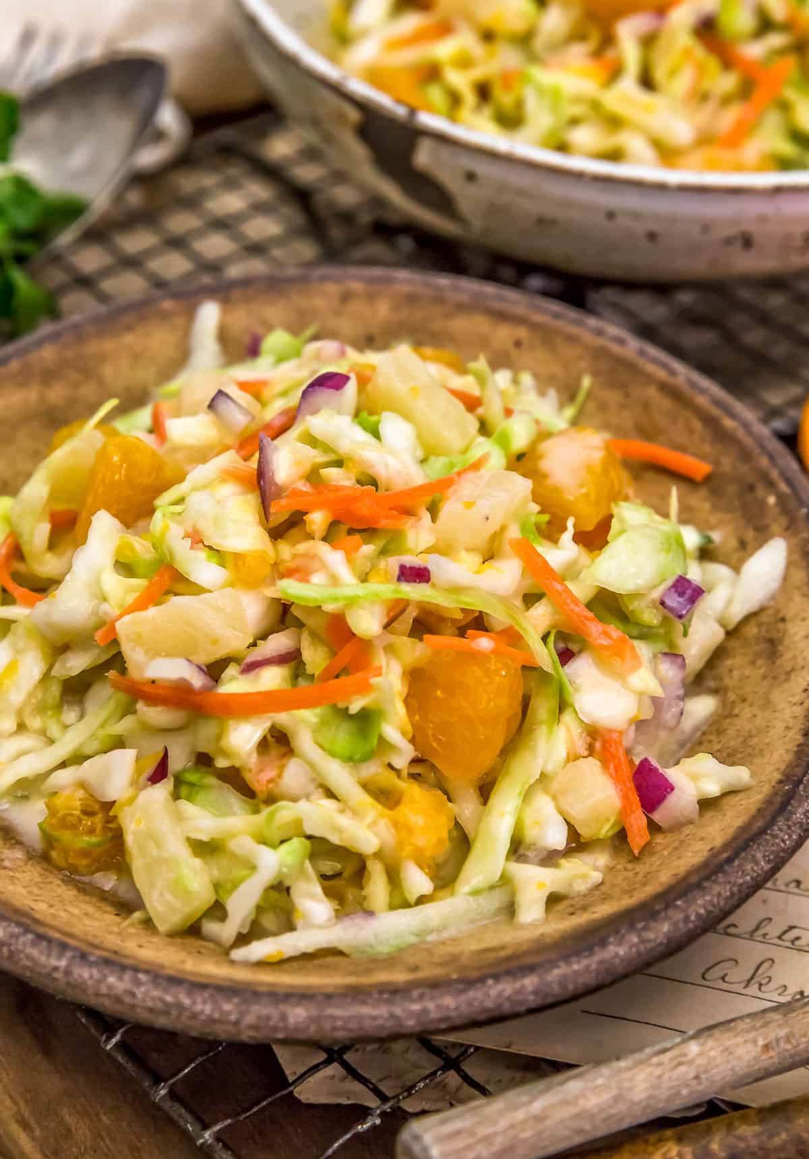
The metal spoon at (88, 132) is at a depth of 528 millimetres.
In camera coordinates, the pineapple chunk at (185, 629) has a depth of 297 millimetres.
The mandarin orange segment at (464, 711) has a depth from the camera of 296 millimetres.
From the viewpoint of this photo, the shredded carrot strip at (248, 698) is 296 millimetres away.
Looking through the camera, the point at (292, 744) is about 298 millimetres away.
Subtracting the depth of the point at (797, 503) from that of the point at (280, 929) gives -54 millimetres.
